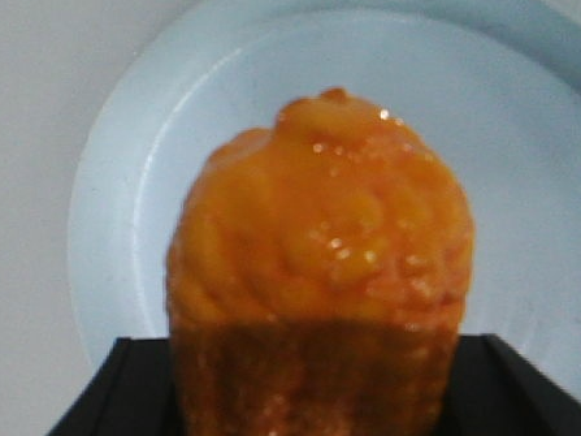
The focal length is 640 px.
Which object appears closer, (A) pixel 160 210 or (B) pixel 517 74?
(B) pixel 517 74

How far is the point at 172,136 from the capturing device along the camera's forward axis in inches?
8.21

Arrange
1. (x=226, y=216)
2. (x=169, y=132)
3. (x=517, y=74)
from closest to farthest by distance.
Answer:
(x=226, y=216)
(x=517, y=74)
(x=169, y=132)

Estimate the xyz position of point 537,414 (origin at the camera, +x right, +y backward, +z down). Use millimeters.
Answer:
(33, -87, 27)

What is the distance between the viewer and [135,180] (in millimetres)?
212

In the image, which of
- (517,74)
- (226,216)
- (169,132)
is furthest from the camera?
(169,132)

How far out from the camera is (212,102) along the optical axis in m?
0.202

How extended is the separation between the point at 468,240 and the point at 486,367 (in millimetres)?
86

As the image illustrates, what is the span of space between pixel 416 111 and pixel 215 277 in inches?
4.82

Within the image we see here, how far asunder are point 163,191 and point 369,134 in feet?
0.462

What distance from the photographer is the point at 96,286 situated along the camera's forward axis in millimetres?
216

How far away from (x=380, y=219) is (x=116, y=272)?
0.156 metres

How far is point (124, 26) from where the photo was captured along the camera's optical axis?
20.8 cm

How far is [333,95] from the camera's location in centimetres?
8.9

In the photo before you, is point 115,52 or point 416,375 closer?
point 416,375

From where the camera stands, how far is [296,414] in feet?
0.282

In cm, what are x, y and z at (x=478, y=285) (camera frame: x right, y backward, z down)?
(5.7, -19.3, 2.0)

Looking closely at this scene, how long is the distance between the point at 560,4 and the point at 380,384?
0.435 ft

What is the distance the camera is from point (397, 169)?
8.3cm

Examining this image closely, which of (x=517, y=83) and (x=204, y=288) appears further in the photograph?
(x=517, y=83)

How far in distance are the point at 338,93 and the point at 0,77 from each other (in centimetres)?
17.2

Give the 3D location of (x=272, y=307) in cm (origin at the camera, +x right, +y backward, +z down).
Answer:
(-0.2, -8.0, 1.1)

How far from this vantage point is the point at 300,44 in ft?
0.626
